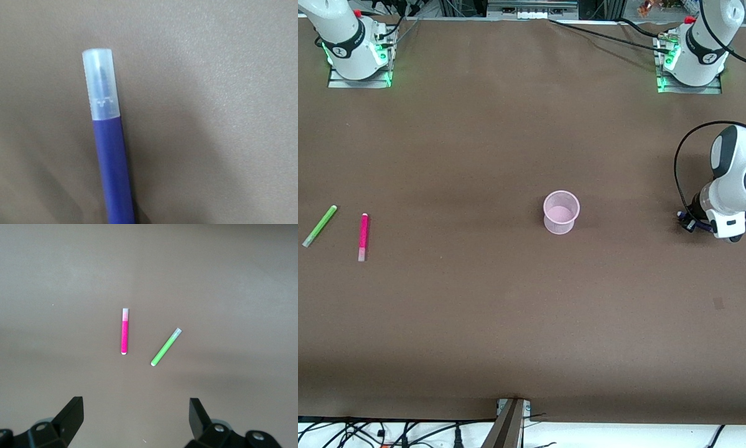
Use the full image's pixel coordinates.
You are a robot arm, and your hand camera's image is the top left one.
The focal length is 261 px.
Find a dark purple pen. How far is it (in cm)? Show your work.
Location: (115, 182)
Endpoints: (99, 166), (127, 162)
Size in pixels = √((127 - 99)² + (166 - 162)²) = 28 px
Real size ≈ 1.5 cm
Distance from the camera = focal length · real size / size in pixels = 261 · 1.5 / 28 = 14.0 cm
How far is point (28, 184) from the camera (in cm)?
15.9
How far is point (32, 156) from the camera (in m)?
0.154
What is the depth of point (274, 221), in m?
0.143
